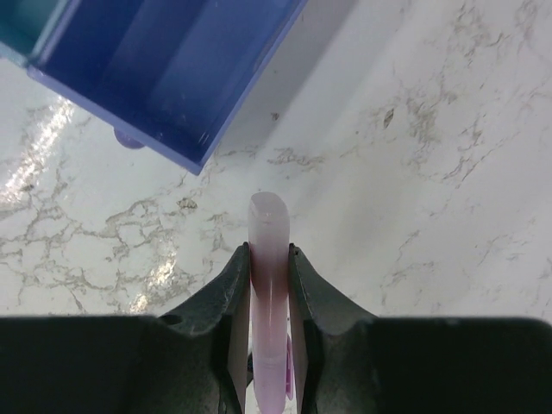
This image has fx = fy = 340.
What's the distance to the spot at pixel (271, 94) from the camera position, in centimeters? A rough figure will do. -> roughly 22 cm
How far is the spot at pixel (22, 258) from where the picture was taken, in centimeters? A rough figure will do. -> roughly 21 cm
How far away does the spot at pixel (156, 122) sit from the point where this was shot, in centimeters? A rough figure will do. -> roughly 20 cm
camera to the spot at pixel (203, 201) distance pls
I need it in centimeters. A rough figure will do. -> roughly 23 cm
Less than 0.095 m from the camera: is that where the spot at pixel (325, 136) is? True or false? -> false
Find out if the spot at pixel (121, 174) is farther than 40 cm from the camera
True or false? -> false
